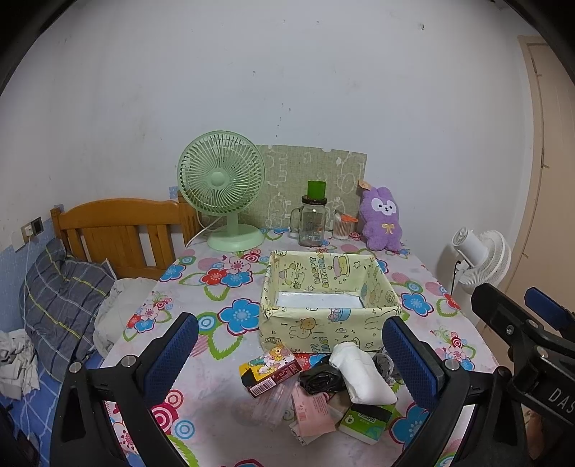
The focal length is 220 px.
<question>Estimate the camera's range to the point at (290, 408). Tell me briefly.</question>
<answer>The camera is 9.0 inches from the point at (290, 408).</answer>
<question>Roughly how much farther back than the point at (155, 366) is the point at (351, 168)? Tell me briefly.</question>
<answer>Roughly 24.1 inches.</answer>
<question>Compare the depth of the point at (248, 75) and the point at (403, 301). Which is farther? Tell me briefly.</question>
<answer>The point at (248, 75) sits farther back.</answer>
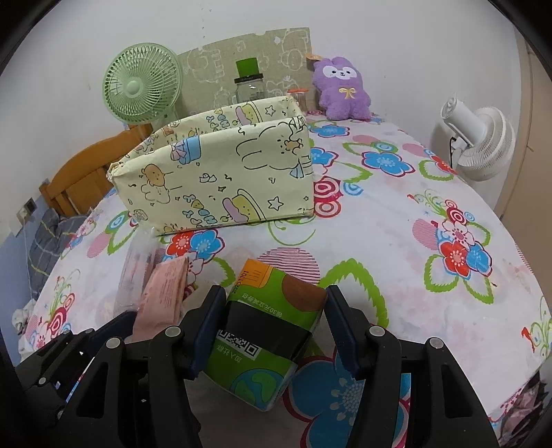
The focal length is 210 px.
<question>Estimate the camera's range to the point at (297, 315). Tell me briefly.</question>
<answer>The camera is 3.9 inches from the point at (297, 315).</answer>
<question>Roughly how much farther back than the point at (292, 373) is the point at (391, 201)? Tell me briefly.</question>
<answer>Roughly 4.4 inches.</answer>
<question>Compare the depth of the point at (315, 184) and the point at (256, 237). Which is farther? Tell me briefly.</question>
<answer>The point at (315, 184) sits farther back.</answer>
